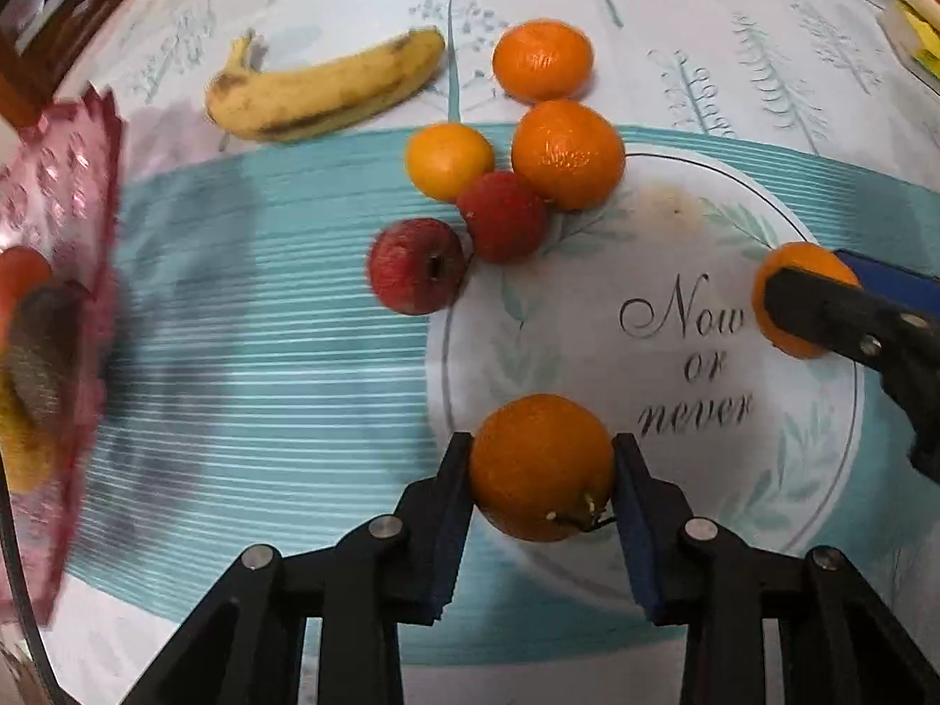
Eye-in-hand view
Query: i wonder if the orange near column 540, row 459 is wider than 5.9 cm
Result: No.
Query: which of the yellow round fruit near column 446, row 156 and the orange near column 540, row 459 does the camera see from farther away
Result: The yellow round fruit.
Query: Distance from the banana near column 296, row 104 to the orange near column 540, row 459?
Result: 17.7 cm.
